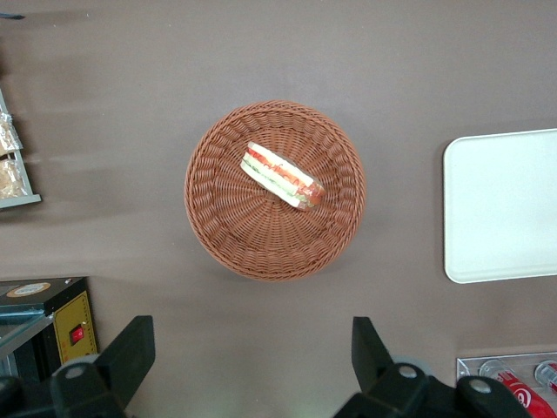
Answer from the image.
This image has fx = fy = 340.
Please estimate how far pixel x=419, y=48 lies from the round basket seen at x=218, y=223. approx. 45.1cm
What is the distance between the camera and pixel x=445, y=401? approx. 9.8cm
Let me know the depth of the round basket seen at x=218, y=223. approx. 59.4cm
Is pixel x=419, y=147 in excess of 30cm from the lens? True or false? true
